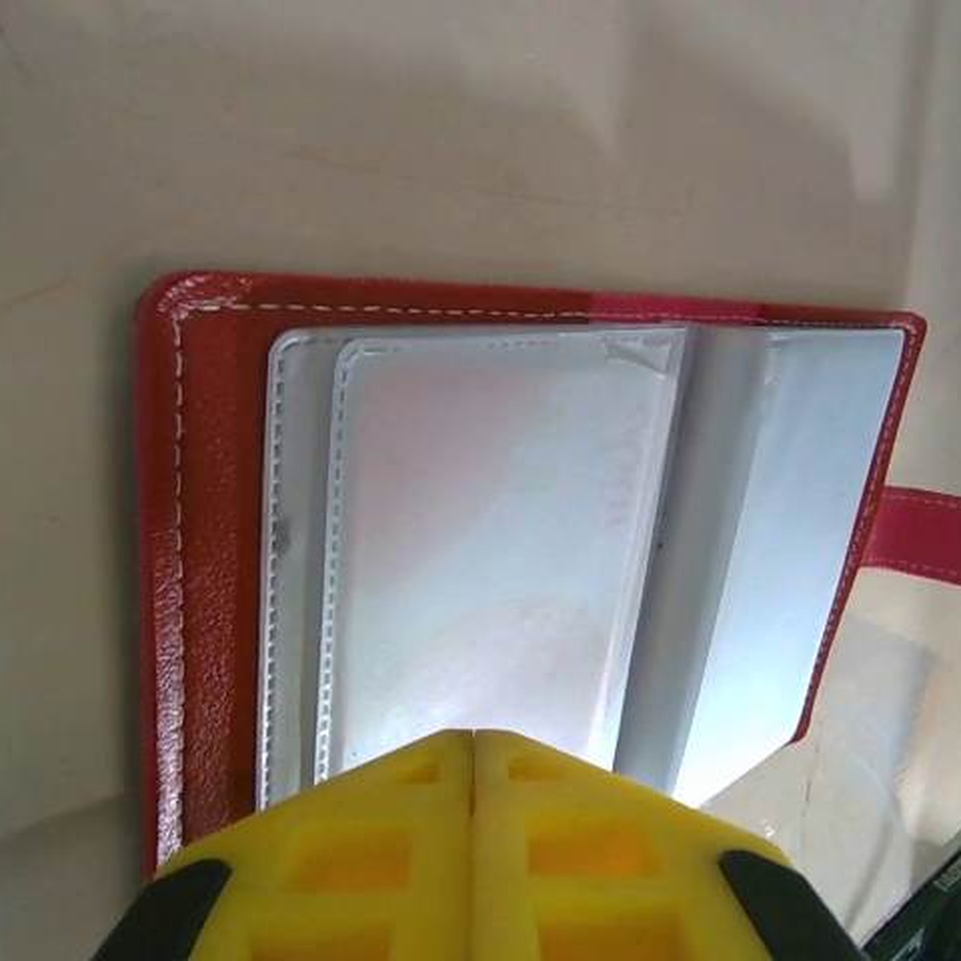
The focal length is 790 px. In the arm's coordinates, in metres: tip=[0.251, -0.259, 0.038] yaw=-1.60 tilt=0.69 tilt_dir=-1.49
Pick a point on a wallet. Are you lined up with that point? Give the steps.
Wallet: pixel (573, 519)
Spot straight below the gripper: (409, 717)
Error right in the image ~ 0.029 m
Error up in the image ~ 0.020 m
Image right, in the arm's axes = (cos(yaw), sin(yaw)) = (cos(-1.60), sin(-1.60)) = (-0.029, -1.000)
Image up, in the arm's axes = (-sin(yaw), cos(yaw)) = (1.000, -0.029)
Move = error right * image right + error up * image up = 0.029 * (-0.029, -1.000) + 0.020 * (1.000, -0.029) = (0.019, -0.030) m
Target = tip + move = (0.251, -0.259) + (0.019, -0.030) = (0.270, -0.289) m
Length of the move = sqrt(0.019**2 + (-0.030)**2) = 0.036 m
Lined up (within 0.02 m)? 0.036 >= 0.02, so no
